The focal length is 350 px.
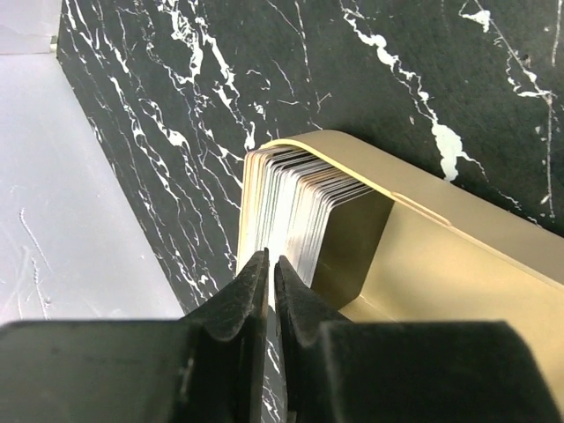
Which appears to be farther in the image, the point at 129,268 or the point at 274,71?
the point at 129,268

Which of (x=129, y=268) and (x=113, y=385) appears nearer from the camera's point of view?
(x=113, y=385)

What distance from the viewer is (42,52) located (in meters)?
0.48

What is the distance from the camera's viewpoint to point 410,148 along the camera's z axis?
0.17 metres

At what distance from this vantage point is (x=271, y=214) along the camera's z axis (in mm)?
160

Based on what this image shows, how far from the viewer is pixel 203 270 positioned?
14.57 inches

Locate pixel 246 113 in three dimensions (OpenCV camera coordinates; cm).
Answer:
(-2.1, -7.1, 24.4)

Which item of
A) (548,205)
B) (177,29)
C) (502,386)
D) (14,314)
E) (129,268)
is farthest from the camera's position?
(129,268)

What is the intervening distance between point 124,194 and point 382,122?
37.9cm

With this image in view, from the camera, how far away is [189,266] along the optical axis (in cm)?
39.1

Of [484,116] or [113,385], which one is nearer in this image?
[113,385]

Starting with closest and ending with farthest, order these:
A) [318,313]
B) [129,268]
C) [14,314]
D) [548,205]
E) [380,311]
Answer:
[318,313] < [548,205] < [380,311] < [14,314] < [129,268]

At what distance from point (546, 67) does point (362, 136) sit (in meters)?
0.08

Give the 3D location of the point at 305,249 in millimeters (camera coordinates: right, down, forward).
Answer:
(13, 16, 152)

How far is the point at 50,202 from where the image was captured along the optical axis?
1.408ft

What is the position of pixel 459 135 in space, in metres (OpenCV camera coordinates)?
(0.082, -0.035, 0.153)

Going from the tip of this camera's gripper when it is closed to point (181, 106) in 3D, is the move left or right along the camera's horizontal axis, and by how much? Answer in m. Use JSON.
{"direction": "left", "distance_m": 0.080}

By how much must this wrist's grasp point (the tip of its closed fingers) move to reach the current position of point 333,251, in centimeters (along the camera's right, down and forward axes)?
(2.8, -0.2, 0.7)

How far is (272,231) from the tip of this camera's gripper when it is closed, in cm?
1.8

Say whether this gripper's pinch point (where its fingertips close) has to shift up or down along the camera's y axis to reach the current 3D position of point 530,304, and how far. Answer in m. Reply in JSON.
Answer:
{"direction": "down", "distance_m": 0.019}

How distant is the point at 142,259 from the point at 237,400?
1.439 ft

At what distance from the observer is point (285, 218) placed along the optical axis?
0.15 metres

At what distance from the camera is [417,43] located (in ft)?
0.50

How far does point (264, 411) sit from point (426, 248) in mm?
305

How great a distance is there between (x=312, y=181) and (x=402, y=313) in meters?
0.10

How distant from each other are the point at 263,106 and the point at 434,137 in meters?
0.11

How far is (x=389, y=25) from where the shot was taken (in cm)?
15.8
